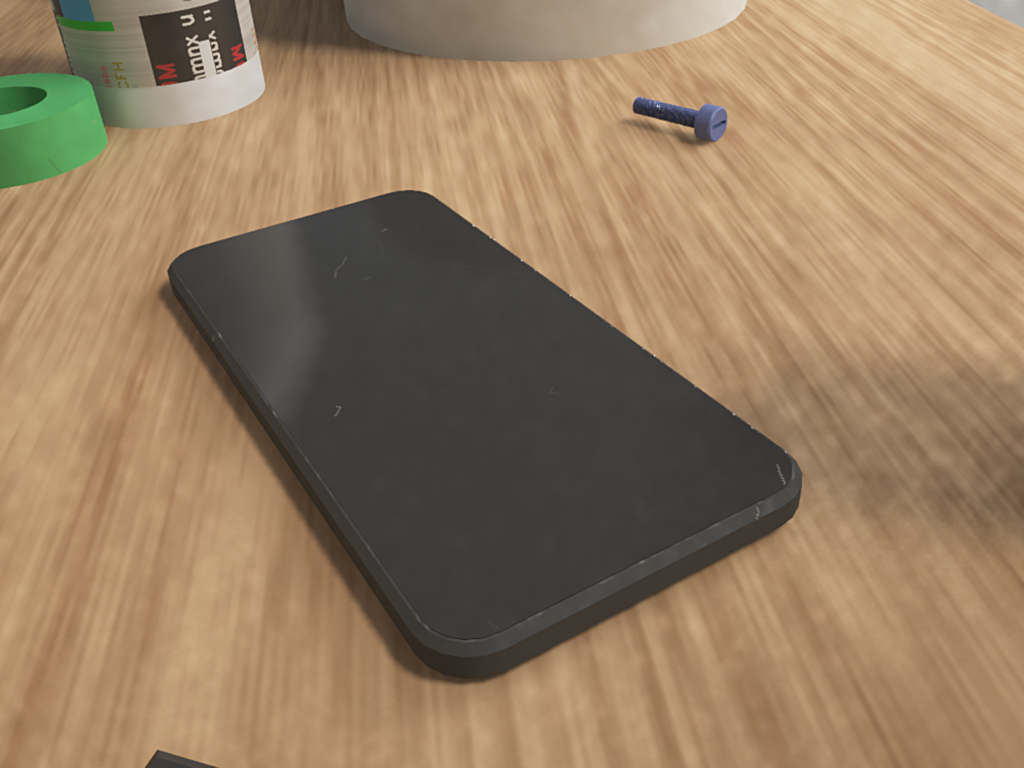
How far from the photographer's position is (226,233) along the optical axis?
0.932ft

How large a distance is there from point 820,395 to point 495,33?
251mm

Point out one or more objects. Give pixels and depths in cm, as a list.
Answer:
- bolt (701, 120): 31.7 cm

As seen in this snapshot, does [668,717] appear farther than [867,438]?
No

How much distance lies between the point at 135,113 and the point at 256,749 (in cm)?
28.1

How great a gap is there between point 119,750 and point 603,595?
0.248ft

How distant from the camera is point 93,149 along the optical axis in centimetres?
33.7

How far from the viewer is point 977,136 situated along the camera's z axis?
31.6 cm

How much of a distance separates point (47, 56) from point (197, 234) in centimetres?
22.5

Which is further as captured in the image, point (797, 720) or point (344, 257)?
point (344, 257)

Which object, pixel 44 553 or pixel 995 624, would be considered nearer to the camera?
pixel 995 624

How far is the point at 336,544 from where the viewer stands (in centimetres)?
17.6

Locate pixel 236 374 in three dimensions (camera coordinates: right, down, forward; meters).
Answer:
(-0.059, -0.002, 0.211)

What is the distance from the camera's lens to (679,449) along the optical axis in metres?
0.181

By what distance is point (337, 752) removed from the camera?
141mm

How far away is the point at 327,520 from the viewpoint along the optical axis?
0.178 meters

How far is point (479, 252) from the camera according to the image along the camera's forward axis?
249 mm

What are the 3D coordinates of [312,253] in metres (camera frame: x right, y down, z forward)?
(-0.051, -0.034, 0.253)
